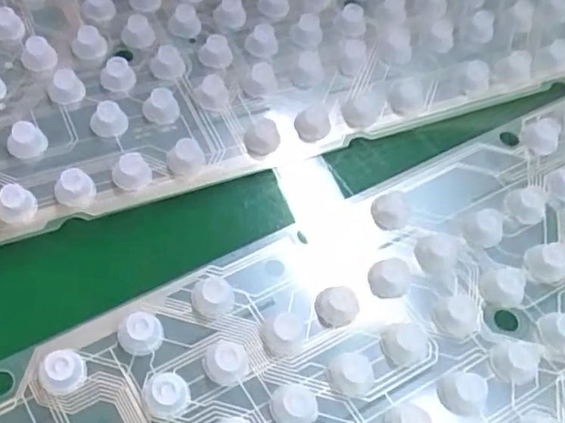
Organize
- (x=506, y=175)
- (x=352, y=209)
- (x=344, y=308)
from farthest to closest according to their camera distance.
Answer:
(x=506, y=175) > (x=352, y=209) > (x=344, y=308)

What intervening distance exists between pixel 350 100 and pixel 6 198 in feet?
0.395

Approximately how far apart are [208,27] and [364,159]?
0.252 feet

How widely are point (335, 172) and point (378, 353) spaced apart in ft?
0.210

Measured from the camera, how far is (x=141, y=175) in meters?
0.174

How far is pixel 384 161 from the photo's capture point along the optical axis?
200 millimetres

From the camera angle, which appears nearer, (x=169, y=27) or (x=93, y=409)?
(x=93, y=409)

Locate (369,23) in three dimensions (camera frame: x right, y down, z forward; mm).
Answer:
(30, -69, 235)

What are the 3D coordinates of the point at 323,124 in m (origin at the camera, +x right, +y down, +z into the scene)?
(0.012, -0.028, 0.201)

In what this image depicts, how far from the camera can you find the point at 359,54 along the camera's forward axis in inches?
8.81

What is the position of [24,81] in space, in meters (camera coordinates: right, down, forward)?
(-0.089, -0.045, 0.189)

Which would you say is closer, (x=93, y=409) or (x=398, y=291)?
(x=93, y=409)

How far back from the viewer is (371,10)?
239 millimetres

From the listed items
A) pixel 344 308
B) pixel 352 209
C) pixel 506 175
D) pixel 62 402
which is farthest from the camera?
pixel 506 175

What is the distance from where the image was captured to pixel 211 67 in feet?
0.672

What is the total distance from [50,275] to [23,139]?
0.045 meters

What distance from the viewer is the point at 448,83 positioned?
0.226 m

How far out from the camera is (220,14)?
0.222 m

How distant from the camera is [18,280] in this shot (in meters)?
0.158

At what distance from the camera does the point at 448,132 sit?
212mm

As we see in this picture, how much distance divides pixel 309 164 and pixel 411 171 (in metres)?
0.033

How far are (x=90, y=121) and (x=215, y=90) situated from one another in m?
0.044

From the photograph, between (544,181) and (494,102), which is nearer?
(544,181)
